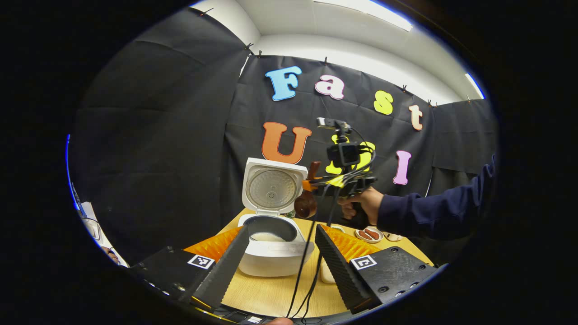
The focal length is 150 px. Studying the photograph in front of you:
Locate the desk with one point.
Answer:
[271,291]

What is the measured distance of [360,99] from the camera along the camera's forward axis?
2.760 ft

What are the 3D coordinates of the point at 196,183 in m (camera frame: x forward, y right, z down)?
(0.708, -0.539, 0.119)

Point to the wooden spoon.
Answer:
(306, 204)

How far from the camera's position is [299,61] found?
80.9 cm

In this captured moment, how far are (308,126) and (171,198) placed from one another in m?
0.952

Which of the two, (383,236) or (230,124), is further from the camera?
(230,124)

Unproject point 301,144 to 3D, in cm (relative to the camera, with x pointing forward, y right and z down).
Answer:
(88.9, 7.7, -14.8)

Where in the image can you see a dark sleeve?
(433, 215)

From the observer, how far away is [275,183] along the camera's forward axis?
0.505 meters

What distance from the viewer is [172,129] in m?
0.524

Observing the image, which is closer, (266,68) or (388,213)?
(388,213)

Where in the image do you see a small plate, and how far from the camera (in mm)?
(369, 234), 647 mm

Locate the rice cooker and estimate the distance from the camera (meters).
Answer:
[275,250], 0.294 meters

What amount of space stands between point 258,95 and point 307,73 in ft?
1.305

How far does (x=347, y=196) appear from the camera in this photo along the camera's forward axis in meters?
0.268

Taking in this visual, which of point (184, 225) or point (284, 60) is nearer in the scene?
point (184, 225)

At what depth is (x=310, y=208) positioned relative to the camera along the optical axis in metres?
0.341

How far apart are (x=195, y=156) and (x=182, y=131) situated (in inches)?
7.32

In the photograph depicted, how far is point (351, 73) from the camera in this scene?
80.3 cm

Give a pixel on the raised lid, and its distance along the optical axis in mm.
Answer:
(270, 186), 506 mm

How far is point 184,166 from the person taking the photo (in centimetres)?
62.5

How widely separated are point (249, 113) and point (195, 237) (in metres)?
1.009
